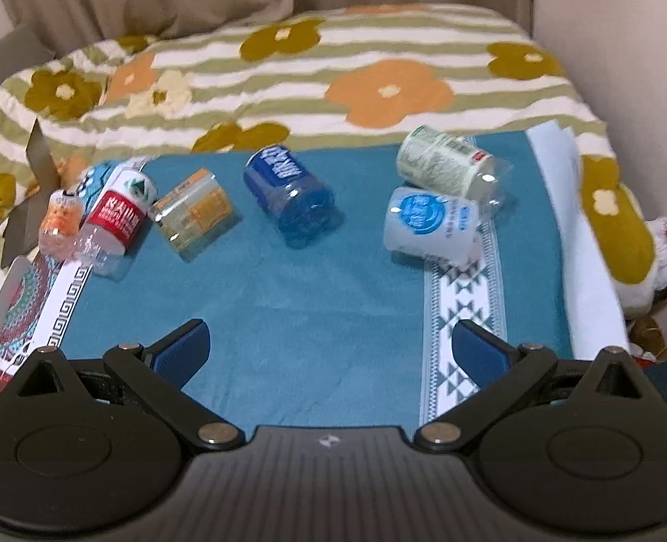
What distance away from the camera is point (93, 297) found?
377mm

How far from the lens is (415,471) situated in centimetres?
5.1

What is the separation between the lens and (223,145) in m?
0.778

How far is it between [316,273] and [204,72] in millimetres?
943

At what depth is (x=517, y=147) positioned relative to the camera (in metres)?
0.401

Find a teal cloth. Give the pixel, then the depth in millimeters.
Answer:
(322,286), 345 millimeters

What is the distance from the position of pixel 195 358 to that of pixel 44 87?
1421 mm

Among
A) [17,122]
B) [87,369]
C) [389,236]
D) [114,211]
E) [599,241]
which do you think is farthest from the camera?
[17,122]

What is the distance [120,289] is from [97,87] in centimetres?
116.5

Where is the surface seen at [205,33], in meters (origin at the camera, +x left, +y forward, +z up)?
(0.477, 1.150, 0.871)

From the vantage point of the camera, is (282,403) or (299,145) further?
(299,145)

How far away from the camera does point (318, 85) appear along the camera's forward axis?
833 mm

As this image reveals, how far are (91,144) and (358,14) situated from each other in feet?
3.031

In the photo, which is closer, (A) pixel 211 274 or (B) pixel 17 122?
(A) pixel 211 274

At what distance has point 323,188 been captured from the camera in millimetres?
338

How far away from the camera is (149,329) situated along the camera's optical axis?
0.347m

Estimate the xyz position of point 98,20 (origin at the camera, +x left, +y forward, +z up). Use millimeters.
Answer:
(1016, 1121, 1046)

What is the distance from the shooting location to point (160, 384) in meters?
0.073
